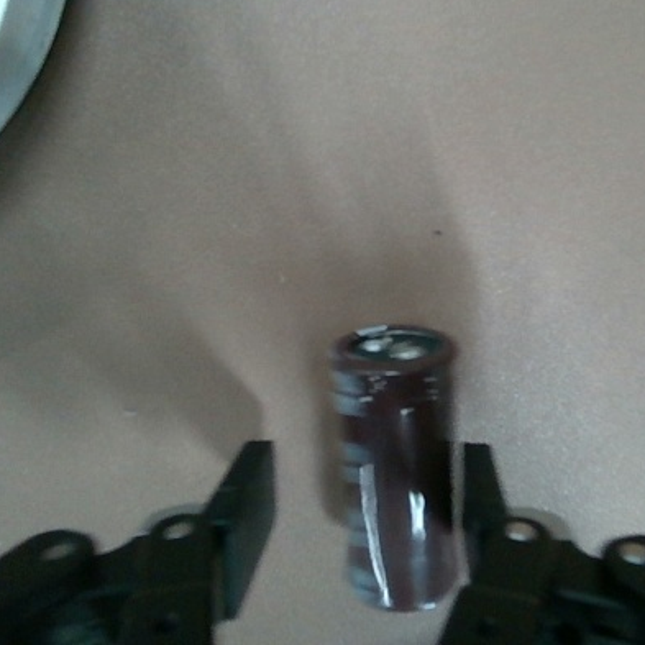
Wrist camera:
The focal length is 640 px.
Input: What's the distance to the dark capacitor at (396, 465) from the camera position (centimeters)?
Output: About 13.3 centimeters
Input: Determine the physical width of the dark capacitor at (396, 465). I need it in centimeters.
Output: About 2.4 centimeters
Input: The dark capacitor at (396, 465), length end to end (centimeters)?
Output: About 6.4 centimeters
